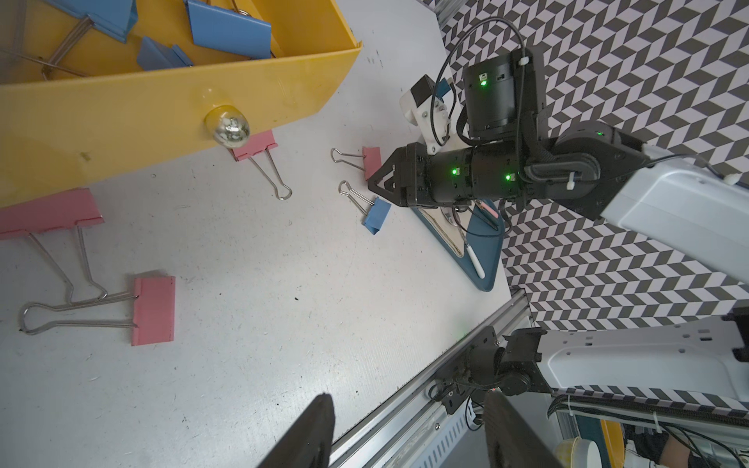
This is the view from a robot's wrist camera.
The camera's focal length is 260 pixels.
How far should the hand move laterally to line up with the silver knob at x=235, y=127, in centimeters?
left: 10.2 centimeters
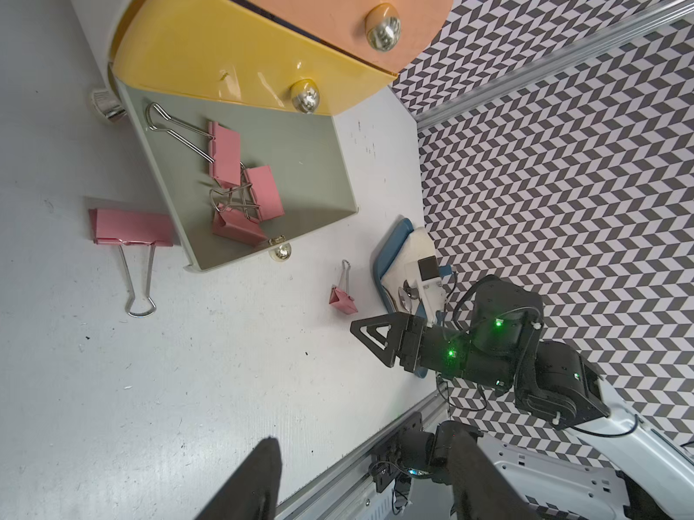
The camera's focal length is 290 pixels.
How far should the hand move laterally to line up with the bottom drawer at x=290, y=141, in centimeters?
left: 6.7 centimeters
